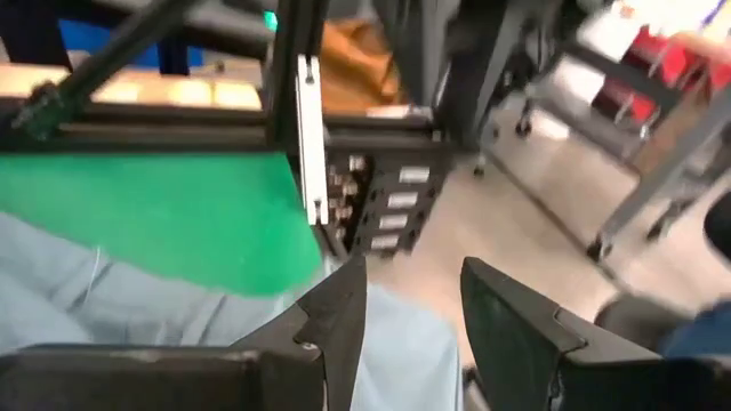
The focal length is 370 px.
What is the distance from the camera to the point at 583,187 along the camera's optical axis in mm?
2338

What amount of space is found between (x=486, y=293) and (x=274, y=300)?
21.1cm

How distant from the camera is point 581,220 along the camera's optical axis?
202.4cm

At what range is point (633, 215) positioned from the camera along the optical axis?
1577 mm

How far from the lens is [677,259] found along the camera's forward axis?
1922 mm

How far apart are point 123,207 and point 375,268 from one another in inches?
45.70

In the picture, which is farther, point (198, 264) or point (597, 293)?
point (597, 293)

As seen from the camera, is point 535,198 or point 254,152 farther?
point 535,198

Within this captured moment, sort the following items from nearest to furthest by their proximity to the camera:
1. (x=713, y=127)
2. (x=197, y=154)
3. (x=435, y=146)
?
(x=197, y=154) → (x=435, y=146) → (x=713, y=127)

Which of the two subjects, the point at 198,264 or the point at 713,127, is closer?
the point at 198,264

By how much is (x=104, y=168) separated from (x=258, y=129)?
15.3cm

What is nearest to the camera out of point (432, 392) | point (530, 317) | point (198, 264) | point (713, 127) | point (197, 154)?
point (530, 317)

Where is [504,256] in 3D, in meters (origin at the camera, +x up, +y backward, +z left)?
(-0.211, -1.657, -0.609)

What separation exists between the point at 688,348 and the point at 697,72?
251.4 cm

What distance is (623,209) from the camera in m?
1.609

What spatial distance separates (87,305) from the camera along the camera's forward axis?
0.702ft

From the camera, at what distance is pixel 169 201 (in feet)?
1.043

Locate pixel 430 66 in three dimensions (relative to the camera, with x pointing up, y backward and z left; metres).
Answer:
(0.062, -0.159, -0.026)

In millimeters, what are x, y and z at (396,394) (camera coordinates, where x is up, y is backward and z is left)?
(-103, -205, -16)

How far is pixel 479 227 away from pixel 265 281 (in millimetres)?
1608

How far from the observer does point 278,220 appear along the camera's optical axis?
335 millimetres

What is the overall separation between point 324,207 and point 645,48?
9.162ft

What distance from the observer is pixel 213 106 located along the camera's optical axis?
419 mm
